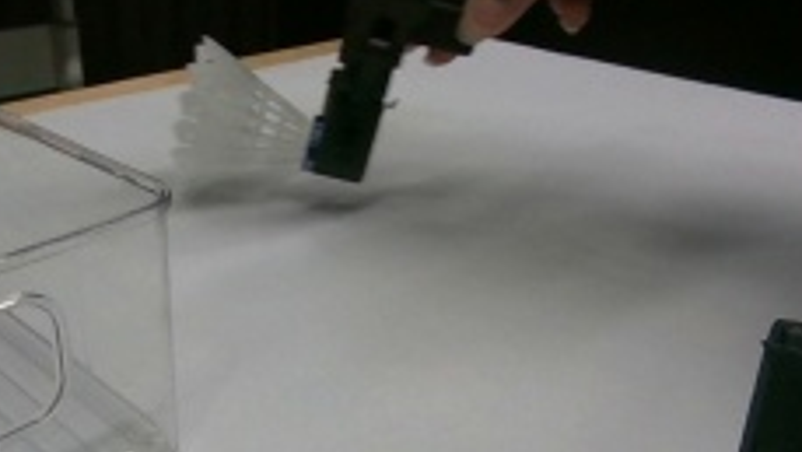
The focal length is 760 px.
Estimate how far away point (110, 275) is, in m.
0.168
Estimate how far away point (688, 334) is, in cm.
28.0
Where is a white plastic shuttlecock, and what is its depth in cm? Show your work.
Position in the image: (239, 131)
Endpoints: (185, 104), (308, 129)
Apparent size = √((308 − 185)² + (129 − 104)²) = 126 px
Physical size ≈ 5.7 cm
Distance from the camera = focal length × physical size / apparent size = 760 × 5.7 / 126 = 34.4 cm
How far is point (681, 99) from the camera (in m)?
0.556
